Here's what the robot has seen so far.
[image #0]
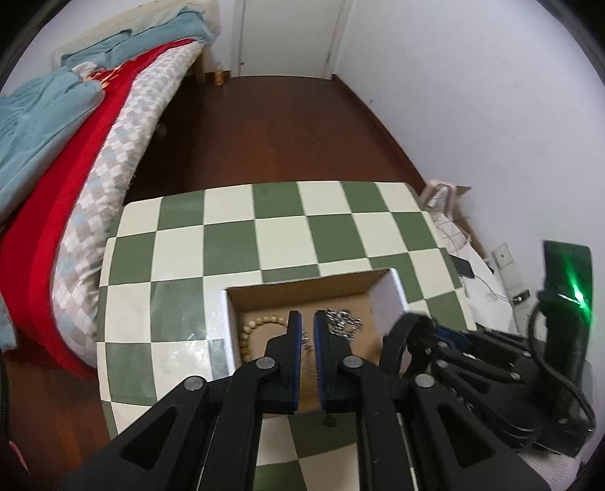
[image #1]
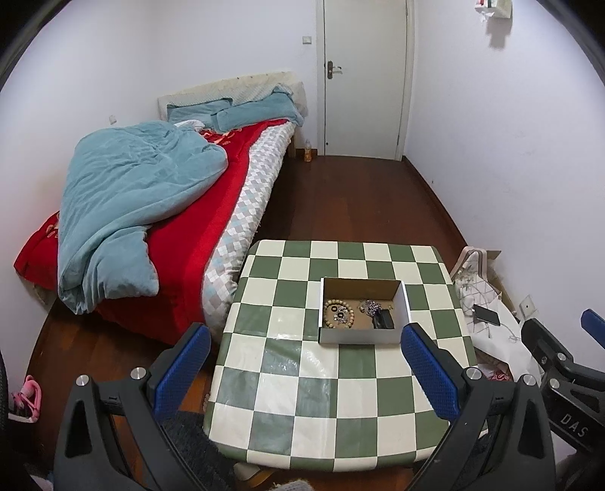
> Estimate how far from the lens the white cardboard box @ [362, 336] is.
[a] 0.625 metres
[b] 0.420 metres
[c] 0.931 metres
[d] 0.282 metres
b
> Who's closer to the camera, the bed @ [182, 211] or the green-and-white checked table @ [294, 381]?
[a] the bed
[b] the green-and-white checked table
b
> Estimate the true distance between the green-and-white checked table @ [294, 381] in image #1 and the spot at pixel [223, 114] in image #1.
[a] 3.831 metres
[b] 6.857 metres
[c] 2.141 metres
c
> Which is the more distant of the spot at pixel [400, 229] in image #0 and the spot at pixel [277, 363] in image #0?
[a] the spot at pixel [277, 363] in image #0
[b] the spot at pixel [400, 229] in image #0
b
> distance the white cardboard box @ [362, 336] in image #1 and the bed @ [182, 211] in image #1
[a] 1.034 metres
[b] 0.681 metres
b
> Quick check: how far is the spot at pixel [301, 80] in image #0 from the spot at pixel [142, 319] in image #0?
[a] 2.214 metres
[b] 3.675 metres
a
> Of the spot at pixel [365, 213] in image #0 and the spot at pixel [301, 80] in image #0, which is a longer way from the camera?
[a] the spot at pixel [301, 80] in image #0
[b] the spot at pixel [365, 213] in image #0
a
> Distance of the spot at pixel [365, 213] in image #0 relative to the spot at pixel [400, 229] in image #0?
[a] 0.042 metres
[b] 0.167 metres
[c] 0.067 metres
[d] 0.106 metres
c
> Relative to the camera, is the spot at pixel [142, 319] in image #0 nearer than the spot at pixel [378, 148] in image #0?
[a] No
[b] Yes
b
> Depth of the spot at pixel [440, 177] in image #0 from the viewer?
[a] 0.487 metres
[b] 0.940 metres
b
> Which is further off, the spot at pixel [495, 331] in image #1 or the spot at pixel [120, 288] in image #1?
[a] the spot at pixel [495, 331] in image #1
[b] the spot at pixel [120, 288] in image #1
a
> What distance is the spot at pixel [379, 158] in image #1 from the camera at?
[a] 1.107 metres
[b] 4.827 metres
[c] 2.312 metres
c
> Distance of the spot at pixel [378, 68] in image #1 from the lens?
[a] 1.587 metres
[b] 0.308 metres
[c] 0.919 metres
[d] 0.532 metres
a
